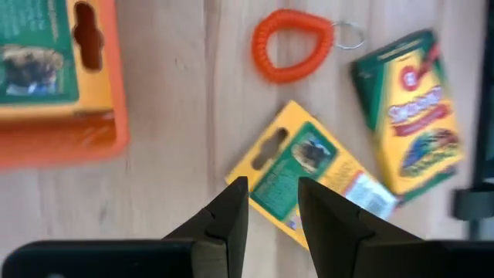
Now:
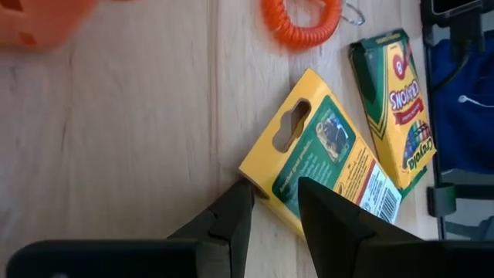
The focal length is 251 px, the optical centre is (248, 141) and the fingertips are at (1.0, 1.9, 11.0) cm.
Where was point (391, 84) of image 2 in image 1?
[393, 98]
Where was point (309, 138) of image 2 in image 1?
[284, 158]
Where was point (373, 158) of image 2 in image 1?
[359, 169]
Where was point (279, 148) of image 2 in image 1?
[255, 167]
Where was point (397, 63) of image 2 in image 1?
[406, 75]
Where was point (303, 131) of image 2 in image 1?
[278, 153]
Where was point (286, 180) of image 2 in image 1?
[262, 191]
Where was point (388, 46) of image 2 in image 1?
[395, 60]
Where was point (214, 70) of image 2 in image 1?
[211, 113]
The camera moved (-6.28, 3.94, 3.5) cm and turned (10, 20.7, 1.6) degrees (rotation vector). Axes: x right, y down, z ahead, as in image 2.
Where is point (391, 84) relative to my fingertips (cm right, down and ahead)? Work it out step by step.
In image 1: (393, 98)
Lens distortion: small
Corrected for the turn = (393, 98) rotated by (-10, -20.7, -1.6) degrees = (287, 143)
Shift in x = 287 - 391 = -104 px
Pixels from centre = 287 - 248 = 39 px
Depth = (focal length · move right - pixels from centre · move ahead) / shift = (251 · (-6.28) - 39 · 3.5) / (-104) = (-1576.28 - 136.5) / (-104) = -1712.78 / (-104) = 16.5 cm
Right of the camera = (x - centre x) · depth / focal length = (391 - 248) · 16.5 / 251 = 9.4 cm
Down from the camera = (y - centre y) · depth / focal length = (84 - 141) · 16.5 / 251 = -3.7 cm
Offset = (right, down, depth) - fingertips = (9.4, -3.7, 16.5) - (1.0, 1.9, 11.0) = (8.4, -5.6, 5.5) cm
If I closed now, would that point be between the fingertips? no
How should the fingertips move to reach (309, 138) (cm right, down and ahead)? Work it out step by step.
In image 1: (284, 158)
Lens distortion: small
Corrected for the turn = (284, 158) rotated by (-10, -20.7, -1.6) degrees = (193, 204)
Shift in x = 193 - 309 = -116 px
Pixels from centre = 193 - 248 = -55 px
Depth = (focal length · move right - pixels from centre · move ahead) / shift = (251 · (-6.28) - (-55) · 3.5) / (-116) = (-1576.28 - (-192.5)) / (-116) = -1383.78 / (-116) = 11.9 cm
Right of the camera = (x - centre x) · depth / focal length = (309 - 248) · 11.9 / 251 = 2.9 cm
Down from the camera = (y - centre y) · depth / focal length = (138 - 141) · 11.9 / 251 = -0.1 cm
Offset = (right, down, depth) - fingertips = (2.9, -0.1, 11.9) - (1.0, 1.9, 11.0) = (1.9, -2.0, 0.9) cm
If I closed now, would that point be between the fingertips? no
